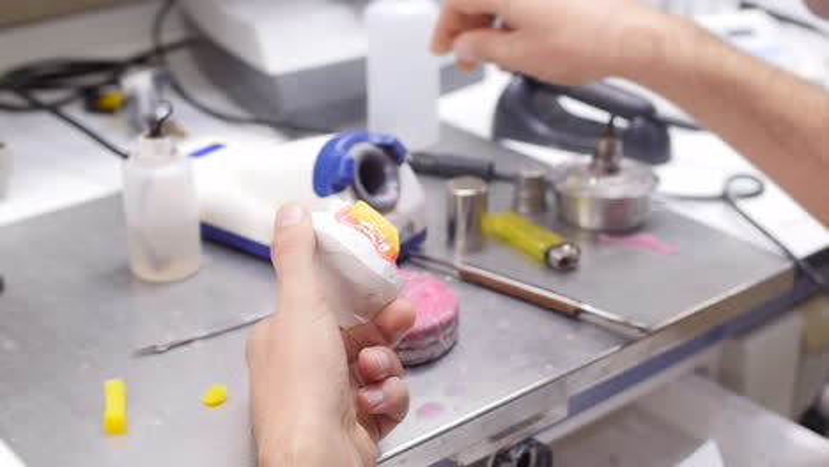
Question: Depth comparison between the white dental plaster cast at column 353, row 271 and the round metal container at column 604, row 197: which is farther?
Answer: The round metal container is the farther one.

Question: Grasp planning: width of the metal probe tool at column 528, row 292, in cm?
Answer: About 1.0 cm.

